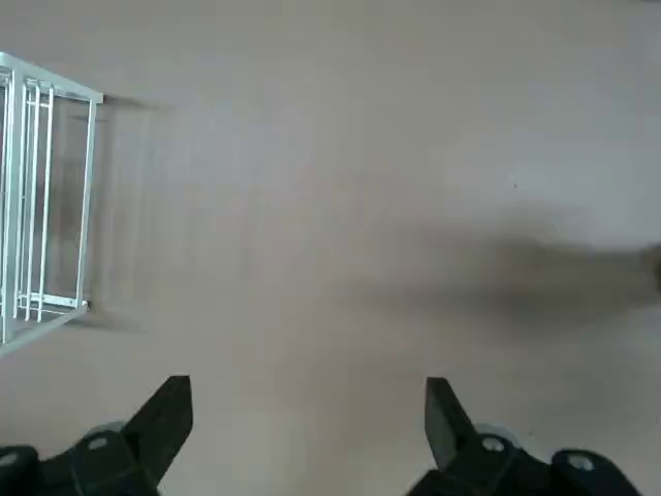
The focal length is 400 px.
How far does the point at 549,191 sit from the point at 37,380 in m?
0.82

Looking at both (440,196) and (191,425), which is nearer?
(191,425)

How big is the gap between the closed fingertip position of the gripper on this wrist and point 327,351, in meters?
0.47

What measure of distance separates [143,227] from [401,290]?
0.39m

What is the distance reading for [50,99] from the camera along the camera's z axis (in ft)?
1.70

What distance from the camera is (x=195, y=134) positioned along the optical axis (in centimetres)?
56.2

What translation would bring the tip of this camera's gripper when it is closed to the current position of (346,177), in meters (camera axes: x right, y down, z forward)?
(0.029, -0.160, 0.418)

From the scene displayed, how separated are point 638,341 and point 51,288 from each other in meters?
0.90

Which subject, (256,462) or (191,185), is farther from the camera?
(256,462)

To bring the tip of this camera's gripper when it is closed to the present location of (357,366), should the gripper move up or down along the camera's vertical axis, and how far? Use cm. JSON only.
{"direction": "down", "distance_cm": 12.2}

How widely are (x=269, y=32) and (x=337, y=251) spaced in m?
0.32

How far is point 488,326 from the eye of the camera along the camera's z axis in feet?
2.00

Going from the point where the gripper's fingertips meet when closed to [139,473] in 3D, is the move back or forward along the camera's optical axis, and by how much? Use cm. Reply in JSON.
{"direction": "back", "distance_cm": 7.6}

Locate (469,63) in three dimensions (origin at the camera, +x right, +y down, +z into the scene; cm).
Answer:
(19.1, -26.4, 55.3)

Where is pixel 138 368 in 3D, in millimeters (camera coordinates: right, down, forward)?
(-297, 176, 611)

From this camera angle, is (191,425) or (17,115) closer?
(191,425)

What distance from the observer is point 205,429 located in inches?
24.68

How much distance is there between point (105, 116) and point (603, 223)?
2.409ft

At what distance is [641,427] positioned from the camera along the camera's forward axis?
63.4 centimetres

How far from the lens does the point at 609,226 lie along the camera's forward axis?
0.59 m

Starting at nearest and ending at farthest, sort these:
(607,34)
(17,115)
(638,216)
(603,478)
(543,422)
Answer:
1. (603,478)
2. (17,115)
3. (607,34)
4. (638,216)
5. (543,422)

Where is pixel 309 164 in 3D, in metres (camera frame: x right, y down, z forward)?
(-0.033, -0.126, 0.571)

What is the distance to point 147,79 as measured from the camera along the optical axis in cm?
55.1

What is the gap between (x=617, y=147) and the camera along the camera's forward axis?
57.2cm

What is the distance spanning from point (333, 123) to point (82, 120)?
351mm

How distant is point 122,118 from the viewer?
0.56 meters

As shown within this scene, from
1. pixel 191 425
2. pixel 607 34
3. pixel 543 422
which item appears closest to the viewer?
pixel 191 425
